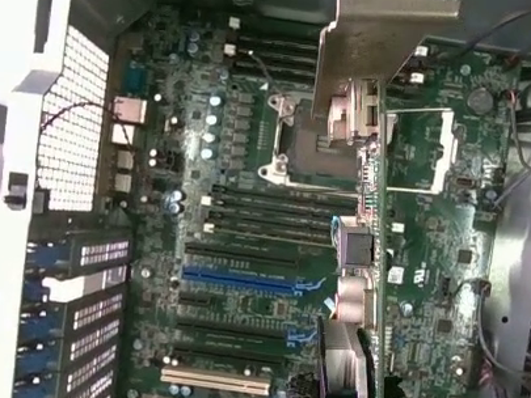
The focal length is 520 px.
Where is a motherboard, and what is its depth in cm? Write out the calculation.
Location: (237, 187)
Endpoints: (118, 205), (490, 245)
Span in pixels = √((490 - 118)² + (245 - 205)²) = 374 px
True span ≈ 29.6 cm
Depth = focal length × true span / span in pixels = 520 × 29.6 / 374 = 41.2 cm
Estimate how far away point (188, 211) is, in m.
0.41
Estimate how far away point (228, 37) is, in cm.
39.3
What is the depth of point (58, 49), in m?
0.27
